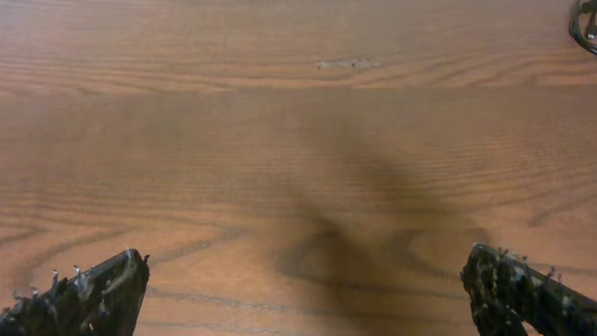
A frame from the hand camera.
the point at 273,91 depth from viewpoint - 39.0 cm.
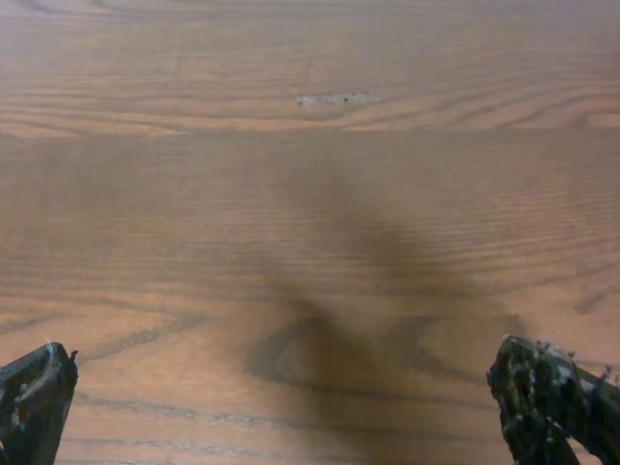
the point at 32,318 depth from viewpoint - 28.3 cm.
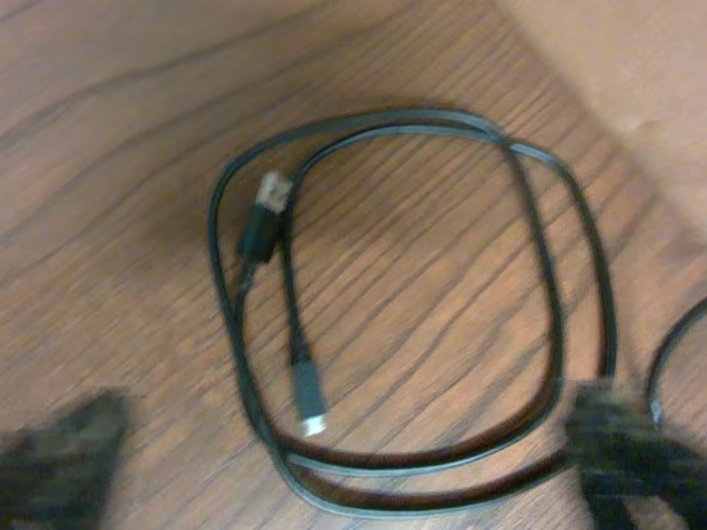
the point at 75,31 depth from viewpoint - 18.7 cm.
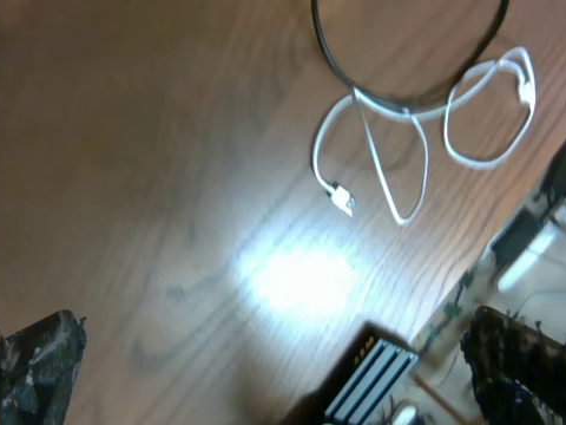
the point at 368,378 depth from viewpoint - 39.3 cm.
